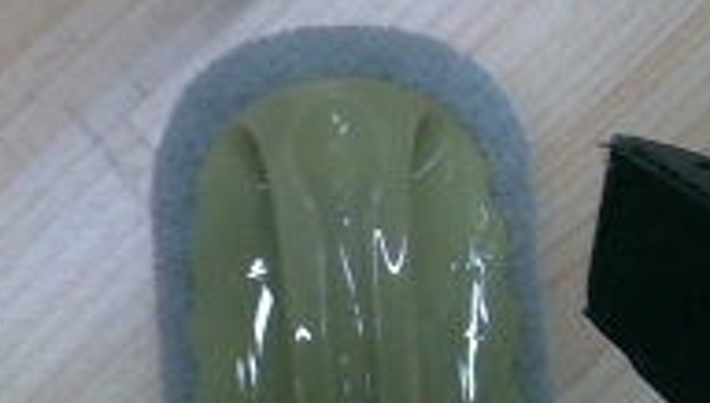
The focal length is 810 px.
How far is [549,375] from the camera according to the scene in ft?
0.585

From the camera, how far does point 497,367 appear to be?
0.512 ft

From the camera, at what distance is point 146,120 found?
189 millimetres

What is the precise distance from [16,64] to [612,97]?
141 millimetres

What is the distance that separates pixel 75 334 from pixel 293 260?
71 millimetres

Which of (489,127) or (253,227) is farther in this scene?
(489,127)

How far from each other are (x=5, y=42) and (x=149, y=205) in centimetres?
6.1

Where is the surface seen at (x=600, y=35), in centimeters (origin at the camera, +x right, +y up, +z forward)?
(5.5, 3.8, 19.4)

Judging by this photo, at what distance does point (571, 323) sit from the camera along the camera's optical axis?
0.191 meters

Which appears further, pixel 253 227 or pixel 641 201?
pixel 253 227

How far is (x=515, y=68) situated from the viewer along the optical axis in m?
0.193

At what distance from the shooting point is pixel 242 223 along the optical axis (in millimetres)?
150

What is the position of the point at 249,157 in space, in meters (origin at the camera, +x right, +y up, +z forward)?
(-0.020, 0.008, 0.151)

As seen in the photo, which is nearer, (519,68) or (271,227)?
(271,227)

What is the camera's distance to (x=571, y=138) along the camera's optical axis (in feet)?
0.632

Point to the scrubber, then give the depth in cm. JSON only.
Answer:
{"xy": [364, 319], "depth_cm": 14.5}

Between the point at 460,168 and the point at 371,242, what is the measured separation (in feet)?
0.082

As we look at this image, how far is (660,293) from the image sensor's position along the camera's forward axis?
96mm
